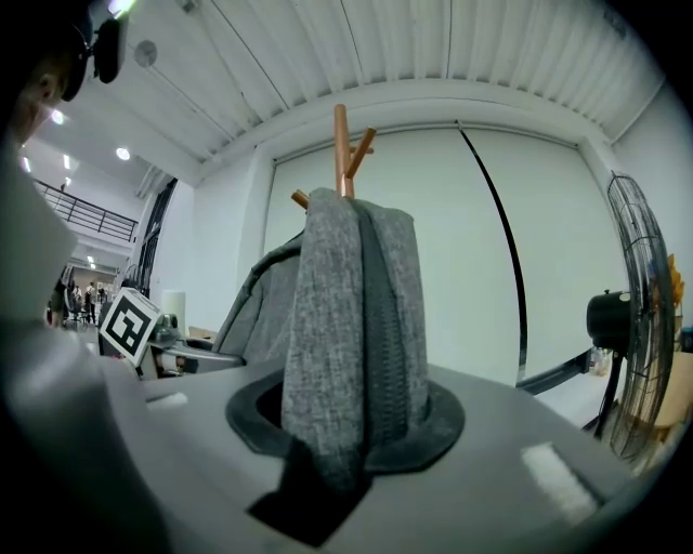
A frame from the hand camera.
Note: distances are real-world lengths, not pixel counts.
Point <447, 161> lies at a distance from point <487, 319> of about 1072 millimeters.
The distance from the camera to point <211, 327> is 960 millimeters.
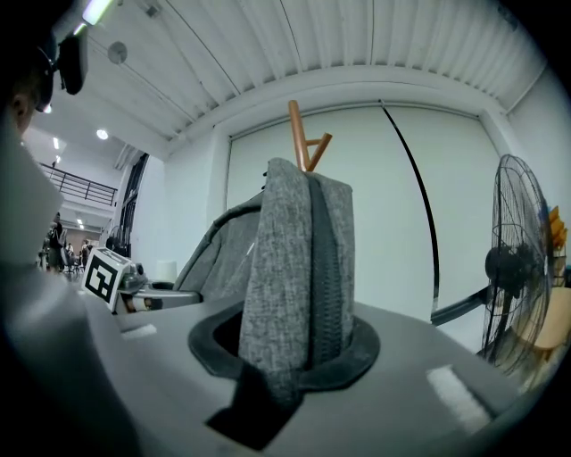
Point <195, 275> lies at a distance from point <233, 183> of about 1229 millimeters.
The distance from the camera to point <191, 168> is 1262 millimeters.
